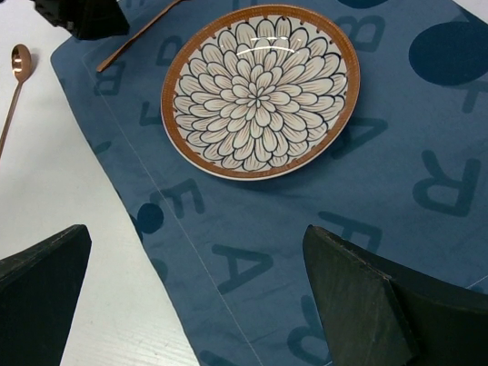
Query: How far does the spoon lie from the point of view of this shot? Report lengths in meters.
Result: 0.532
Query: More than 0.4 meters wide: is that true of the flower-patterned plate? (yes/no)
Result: no
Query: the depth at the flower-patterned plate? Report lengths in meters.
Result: 0.396
